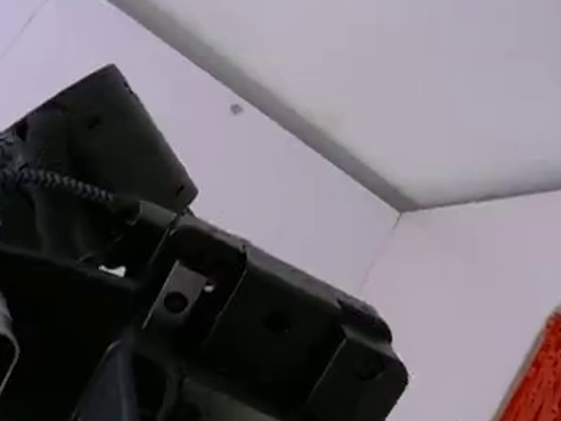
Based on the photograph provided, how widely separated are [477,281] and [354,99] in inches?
10.86

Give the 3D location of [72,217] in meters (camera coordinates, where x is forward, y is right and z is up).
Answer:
(0.209, -0.072, -0.002)

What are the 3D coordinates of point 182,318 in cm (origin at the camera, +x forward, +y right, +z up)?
(15.4, -2.5, -2.7)

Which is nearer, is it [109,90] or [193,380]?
[193,380]

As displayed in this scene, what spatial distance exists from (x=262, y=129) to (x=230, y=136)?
5.1cm

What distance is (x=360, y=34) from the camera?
2.285 feet

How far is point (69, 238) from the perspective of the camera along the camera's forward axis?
0.691 ft

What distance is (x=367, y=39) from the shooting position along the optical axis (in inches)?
27.47

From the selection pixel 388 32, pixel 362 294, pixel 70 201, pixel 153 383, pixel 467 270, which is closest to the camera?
pixel 153 383

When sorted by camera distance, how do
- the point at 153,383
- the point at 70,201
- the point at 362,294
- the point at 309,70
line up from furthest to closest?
the point at 362,294 → the point at 309,70 → the point at 70,201 → the point at 153,383

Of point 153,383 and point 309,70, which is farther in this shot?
point 309,70

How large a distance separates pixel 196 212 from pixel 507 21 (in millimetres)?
487

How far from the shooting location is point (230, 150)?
36.32 inches

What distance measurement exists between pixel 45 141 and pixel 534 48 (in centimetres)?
49.1

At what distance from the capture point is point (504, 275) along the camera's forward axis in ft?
2.23

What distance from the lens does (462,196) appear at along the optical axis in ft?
2.90

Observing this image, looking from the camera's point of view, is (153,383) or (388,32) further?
(388,32)

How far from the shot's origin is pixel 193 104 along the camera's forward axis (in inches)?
35.86

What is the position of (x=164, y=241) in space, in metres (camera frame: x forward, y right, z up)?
(0.153, -0.029, -0.008)

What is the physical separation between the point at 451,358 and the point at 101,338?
56.3 cm

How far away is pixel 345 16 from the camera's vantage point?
0.69 meters

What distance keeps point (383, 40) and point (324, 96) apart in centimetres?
18.5

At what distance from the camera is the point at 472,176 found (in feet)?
2.69
